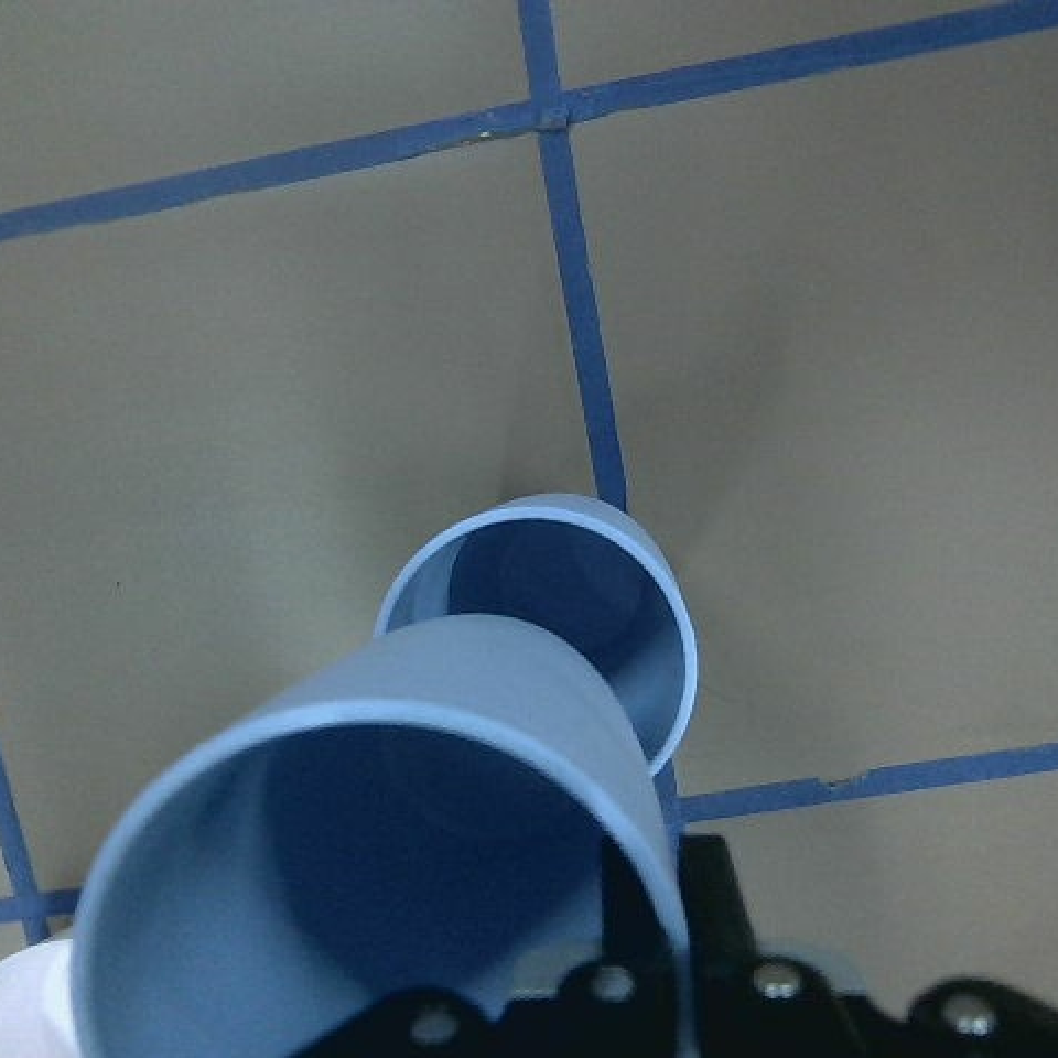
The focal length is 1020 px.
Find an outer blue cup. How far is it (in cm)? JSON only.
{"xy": [395, 827], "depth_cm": 20.7}
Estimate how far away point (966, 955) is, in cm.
35.9
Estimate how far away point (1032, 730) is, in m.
0.34
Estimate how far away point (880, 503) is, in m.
0.34
